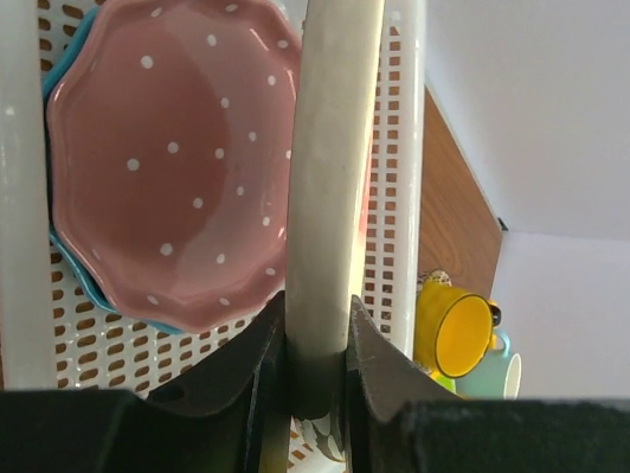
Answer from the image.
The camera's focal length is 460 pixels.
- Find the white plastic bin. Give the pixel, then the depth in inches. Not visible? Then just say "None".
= column 17, row 177, 5.3 in
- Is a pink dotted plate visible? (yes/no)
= yes
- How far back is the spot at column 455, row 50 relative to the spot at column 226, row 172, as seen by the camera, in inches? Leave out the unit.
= 10.3
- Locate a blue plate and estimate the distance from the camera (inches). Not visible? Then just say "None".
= column 76, row 264, 8.7 in
